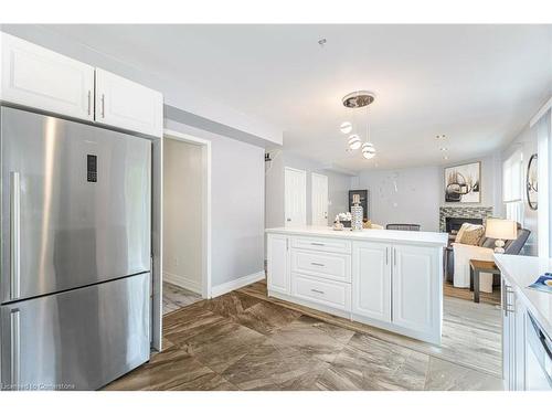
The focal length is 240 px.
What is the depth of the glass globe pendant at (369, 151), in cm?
264.6
